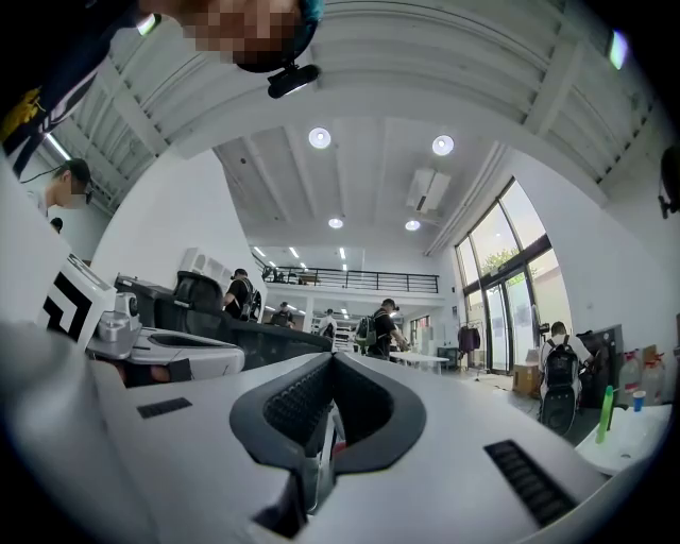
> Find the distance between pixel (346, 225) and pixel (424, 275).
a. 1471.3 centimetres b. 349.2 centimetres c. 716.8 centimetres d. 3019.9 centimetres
b
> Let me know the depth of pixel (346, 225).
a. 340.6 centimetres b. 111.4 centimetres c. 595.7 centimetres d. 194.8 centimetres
c
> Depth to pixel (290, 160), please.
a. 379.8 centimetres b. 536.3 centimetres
a
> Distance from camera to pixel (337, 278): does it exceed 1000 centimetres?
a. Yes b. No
b
